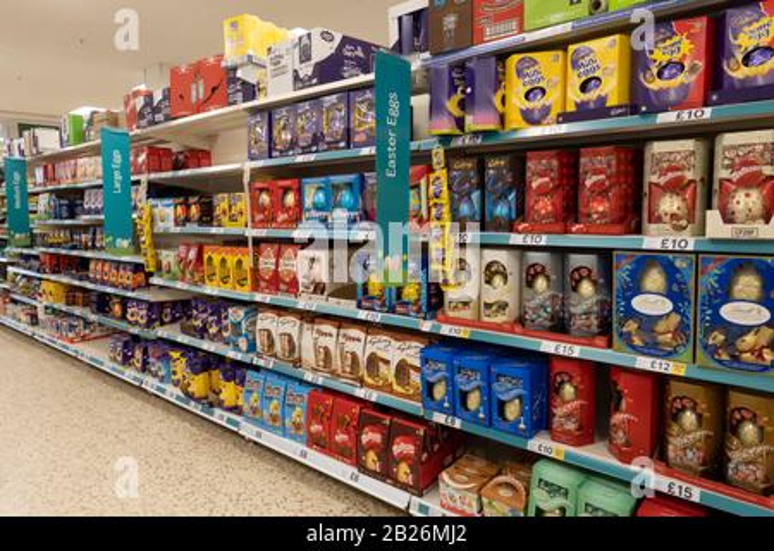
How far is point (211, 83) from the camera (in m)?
3.289
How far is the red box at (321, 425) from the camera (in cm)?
269.7
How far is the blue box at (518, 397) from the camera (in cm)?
197.4
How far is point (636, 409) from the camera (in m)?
1.737
